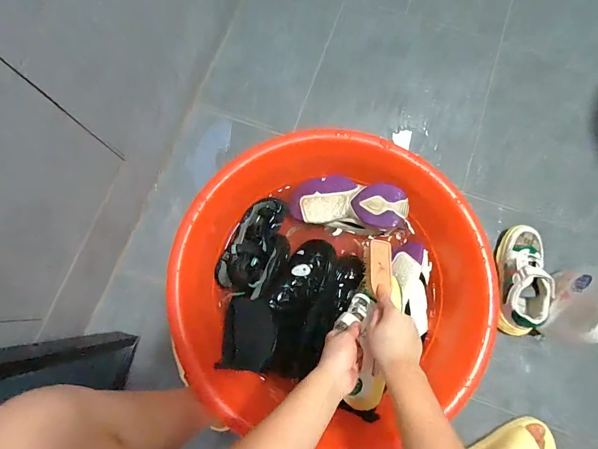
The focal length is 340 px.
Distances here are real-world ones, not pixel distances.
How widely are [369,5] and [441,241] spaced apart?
2.058 feet

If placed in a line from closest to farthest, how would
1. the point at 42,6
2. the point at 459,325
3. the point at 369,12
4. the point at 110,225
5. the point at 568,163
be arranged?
1. the point at 42,6
2. the point at 459,325
3. the point at 110,225
4. the point at 568,163
5. the point at 369,12

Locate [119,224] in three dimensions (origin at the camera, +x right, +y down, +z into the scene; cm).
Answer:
(-34.8, 0.0, 66.1)

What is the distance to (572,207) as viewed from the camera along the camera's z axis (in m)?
0.736

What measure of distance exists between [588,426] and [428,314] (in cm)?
38.3

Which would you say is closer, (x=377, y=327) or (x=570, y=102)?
(x=377, y=327)

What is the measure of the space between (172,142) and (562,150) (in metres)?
0.865

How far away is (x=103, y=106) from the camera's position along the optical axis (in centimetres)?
50.8

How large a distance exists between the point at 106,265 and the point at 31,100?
0.355 metres

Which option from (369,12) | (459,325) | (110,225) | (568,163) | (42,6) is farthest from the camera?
(369,12)

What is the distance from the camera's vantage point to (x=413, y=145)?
0.791 metres

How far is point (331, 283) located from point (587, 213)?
1.926 ft

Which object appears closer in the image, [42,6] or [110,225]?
[42,6]

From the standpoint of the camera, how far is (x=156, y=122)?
660 millimetres

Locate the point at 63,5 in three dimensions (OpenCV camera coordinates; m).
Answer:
(-0.277, -0.257, 0.402)

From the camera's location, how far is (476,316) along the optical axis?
0.549 meters

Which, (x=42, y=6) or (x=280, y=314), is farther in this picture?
(x=280, y=314)

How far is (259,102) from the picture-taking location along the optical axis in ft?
2.610

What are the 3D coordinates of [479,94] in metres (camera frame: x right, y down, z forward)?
(0.420, -0.302, 0.795)

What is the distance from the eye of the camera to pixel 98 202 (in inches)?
22.84

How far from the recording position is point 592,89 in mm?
787

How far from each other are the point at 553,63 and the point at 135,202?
1.023 meters

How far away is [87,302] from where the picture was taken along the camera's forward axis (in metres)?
0.649
